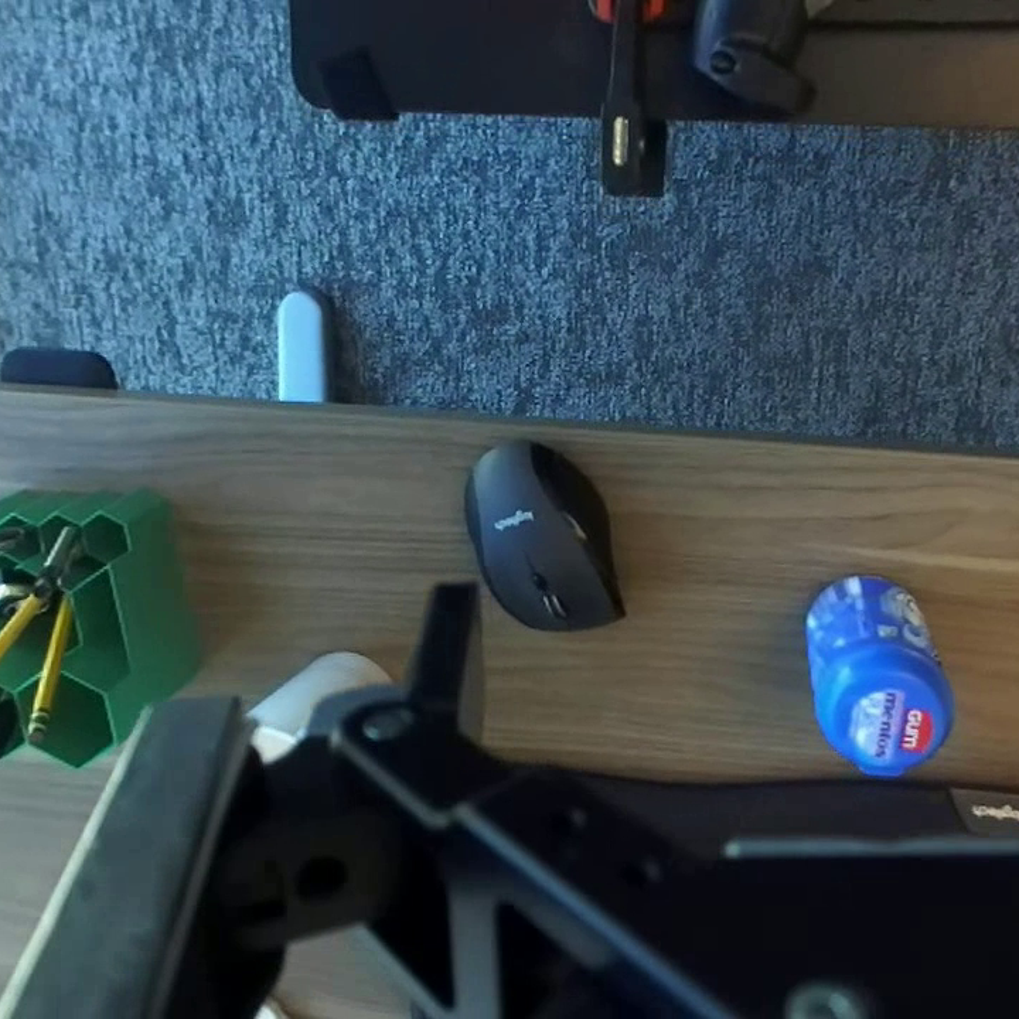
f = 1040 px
Side to side, the width of the blue gum bottle is about 5.4 cm.
